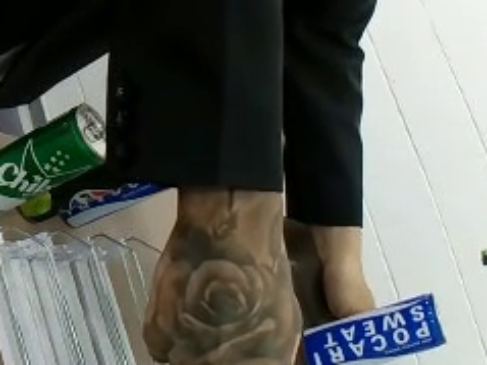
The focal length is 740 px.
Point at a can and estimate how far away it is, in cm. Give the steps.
Position in the image: (60, 149)
Opposite edges: (24, 138), (51, 188)
Size in pixels = √((51 - 24)² + (188 - 138)²) = 57 px
Actual size ≈ 4.7 cm
Distance = focal length × actual size / size in pixels = 740 × 4.7 / 57 = 61.0 cm
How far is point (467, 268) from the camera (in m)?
1.981
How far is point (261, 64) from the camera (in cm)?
43.3
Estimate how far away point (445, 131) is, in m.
2.028
